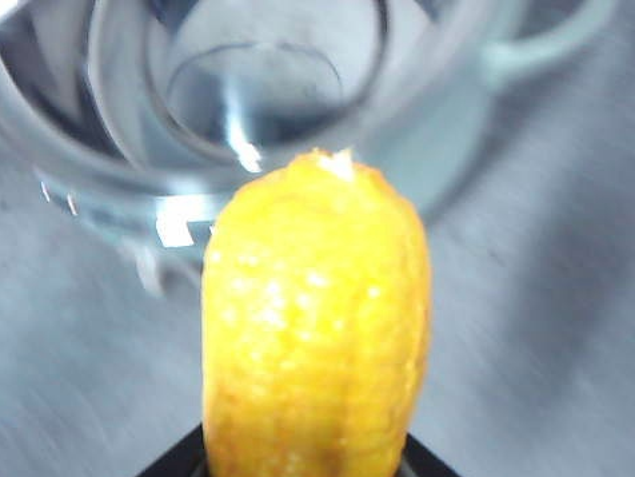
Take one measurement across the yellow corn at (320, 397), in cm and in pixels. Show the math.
True size ≈ 3.6 cm
Opposite edges: (204, 394), (416, 400)
Size in pixels = √((416 - 204)² + (400 - 394)²) = 212 px
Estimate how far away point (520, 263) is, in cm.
32.4
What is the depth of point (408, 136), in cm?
21.8
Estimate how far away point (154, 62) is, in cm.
34.2
